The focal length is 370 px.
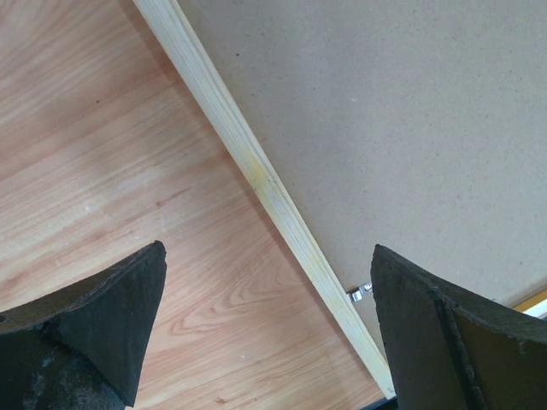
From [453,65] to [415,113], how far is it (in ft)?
0.103

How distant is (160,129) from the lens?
0.185 m

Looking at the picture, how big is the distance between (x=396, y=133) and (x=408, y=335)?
135 millimetres

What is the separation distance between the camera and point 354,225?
235 millimetres

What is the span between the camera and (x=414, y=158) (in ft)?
0.734

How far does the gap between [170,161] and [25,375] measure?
141 millimetres

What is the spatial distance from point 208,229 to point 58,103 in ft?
0.321

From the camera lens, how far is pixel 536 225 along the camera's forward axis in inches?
10.63

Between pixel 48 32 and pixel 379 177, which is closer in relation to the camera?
pixel 48 32

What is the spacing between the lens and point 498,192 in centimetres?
24.9

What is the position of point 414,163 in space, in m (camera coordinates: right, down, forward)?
(0.086, -0.025, 0.225)

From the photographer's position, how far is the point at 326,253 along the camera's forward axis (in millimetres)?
240

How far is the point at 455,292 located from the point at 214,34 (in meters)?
0.148

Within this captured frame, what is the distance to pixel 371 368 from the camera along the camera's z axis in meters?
0.289

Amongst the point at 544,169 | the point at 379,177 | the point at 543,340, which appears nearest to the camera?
the point at 543,340

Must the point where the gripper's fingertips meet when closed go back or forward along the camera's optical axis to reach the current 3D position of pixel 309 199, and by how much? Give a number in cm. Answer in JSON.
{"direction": "forward", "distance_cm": 7.1}

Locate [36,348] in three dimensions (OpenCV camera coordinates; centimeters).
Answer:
(-4.2, 2.6, 6.5)

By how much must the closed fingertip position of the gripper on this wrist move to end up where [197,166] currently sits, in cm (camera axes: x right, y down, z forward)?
(-3.8, -3.9, 4.8)

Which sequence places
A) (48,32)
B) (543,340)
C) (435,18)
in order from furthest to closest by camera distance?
(435,18)
(48,32)
(543,340)

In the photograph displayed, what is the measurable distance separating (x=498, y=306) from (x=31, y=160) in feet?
0.653

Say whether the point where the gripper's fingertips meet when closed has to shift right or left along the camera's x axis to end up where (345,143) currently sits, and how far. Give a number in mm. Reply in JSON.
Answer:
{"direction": "right", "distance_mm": 43}

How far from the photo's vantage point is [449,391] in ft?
0.278

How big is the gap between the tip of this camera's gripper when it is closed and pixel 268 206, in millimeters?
69

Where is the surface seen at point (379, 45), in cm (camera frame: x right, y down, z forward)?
(5.5, -8.2, 19.0)

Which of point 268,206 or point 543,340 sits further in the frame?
point 268,206

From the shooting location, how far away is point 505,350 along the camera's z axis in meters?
0.065

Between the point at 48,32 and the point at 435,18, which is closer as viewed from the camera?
the point at 48,32
